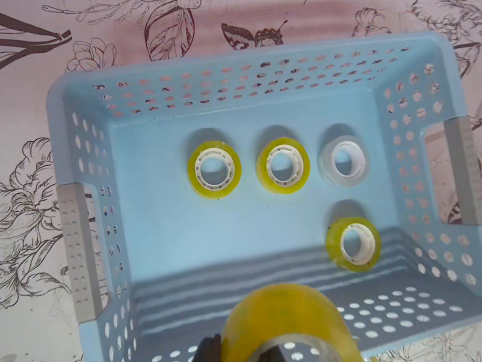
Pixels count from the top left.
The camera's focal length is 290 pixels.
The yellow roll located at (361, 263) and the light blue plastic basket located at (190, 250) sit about 6.3in from each other.
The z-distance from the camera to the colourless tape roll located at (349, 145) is 11.0in.
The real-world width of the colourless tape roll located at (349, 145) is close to 1.9in.
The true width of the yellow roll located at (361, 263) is 2.0in.
